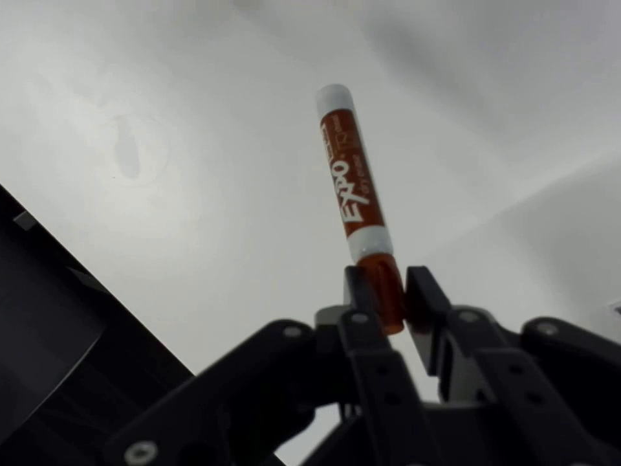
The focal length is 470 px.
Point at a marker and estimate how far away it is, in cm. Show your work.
Pixel: (366, 230)
Opposite edges: (341, 214), (379, 204)
Apparent size = sqrt((379 - 341)^2 + (214 - 204)^2) = 39 px
True size: about 1.5 cm
Depth = focal length * true size / apparent size = 470 * 1.5 / 39 = 18.1 cm
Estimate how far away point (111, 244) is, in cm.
34.7
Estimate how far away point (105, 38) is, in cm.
28.6
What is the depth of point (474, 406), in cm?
9.7
